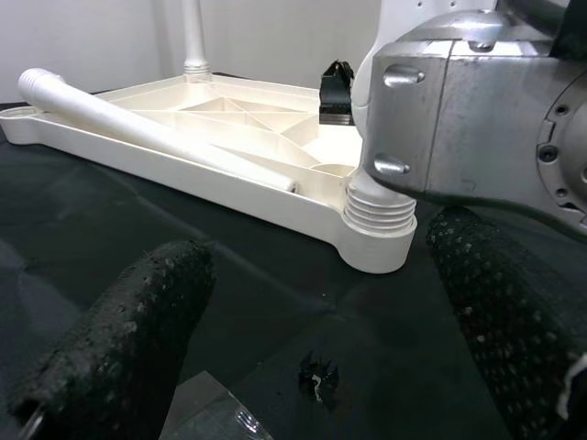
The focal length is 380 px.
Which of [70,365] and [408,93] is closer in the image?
[70,365]

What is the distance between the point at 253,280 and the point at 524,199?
0.206 meters

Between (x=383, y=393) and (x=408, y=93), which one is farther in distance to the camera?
(x=383, y=393)

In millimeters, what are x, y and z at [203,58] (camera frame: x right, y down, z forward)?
(-157, -272, 624)

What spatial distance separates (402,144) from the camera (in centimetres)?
11.3

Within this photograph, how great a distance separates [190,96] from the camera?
2.075 ft

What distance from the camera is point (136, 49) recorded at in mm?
740

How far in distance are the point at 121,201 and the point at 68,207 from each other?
49 millimetres

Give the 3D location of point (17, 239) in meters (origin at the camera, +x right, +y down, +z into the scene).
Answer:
(-0.238, 0.018, 0.316)

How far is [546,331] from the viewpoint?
60 mm

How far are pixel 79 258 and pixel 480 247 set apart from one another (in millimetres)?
305

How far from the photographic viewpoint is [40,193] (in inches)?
14.83

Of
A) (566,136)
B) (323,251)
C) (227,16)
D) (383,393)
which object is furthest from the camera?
(227,16)

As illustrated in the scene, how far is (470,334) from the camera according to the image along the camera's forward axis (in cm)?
7.7

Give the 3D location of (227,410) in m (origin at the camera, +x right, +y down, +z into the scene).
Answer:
(-0.034, 0.096, 0.184)

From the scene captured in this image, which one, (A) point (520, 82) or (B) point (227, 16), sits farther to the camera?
(B) point (227, 16)

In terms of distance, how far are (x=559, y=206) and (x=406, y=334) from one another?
0.512 feet

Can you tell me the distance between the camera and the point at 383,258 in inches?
10.78

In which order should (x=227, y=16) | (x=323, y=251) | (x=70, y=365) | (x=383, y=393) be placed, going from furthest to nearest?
(x=227, y=16)
(x=323, y=251)
(x=383, y=393)
(x=70, y=365)

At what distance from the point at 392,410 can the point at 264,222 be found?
0.196 metres

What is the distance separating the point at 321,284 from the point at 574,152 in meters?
0.199

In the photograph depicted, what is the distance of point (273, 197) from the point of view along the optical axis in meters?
0.322

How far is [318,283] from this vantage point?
274 millimetres
